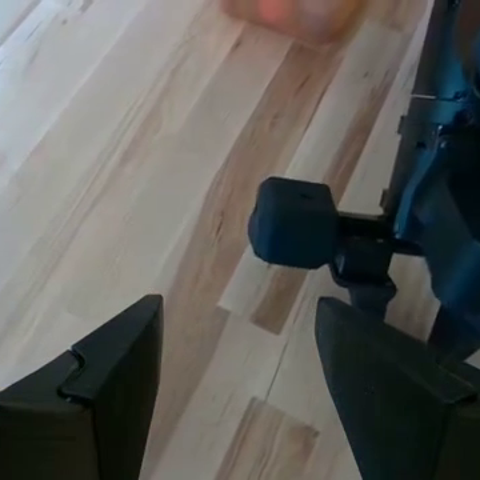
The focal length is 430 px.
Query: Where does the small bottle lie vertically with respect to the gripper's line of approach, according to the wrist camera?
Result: It's 11 cm up.
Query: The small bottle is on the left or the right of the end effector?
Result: Right, that's it.
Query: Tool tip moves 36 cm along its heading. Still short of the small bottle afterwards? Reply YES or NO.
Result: NO
